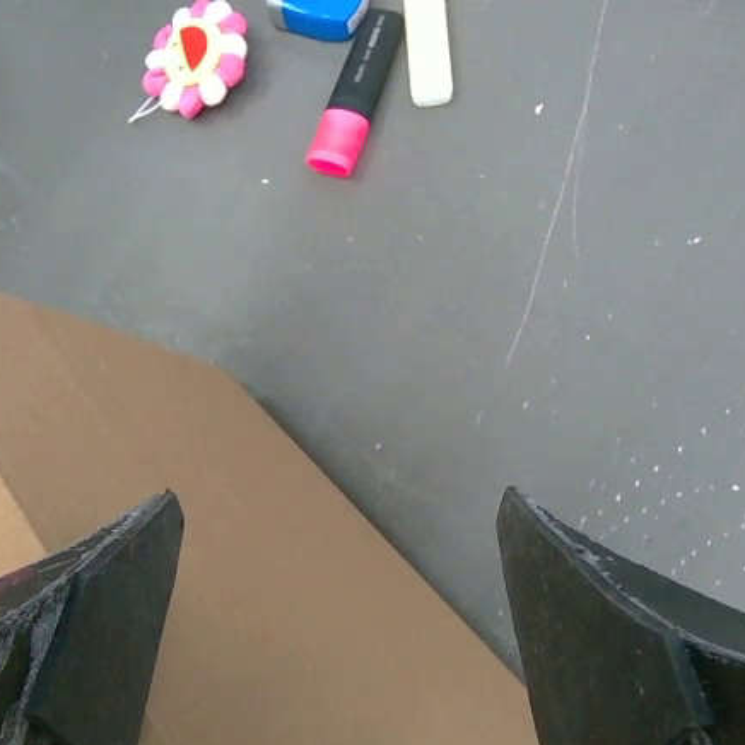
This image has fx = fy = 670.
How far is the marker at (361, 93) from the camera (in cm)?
38.1
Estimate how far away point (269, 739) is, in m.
0.148
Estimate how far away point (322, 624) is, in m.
0.208
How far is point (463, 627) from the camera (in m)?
0.317
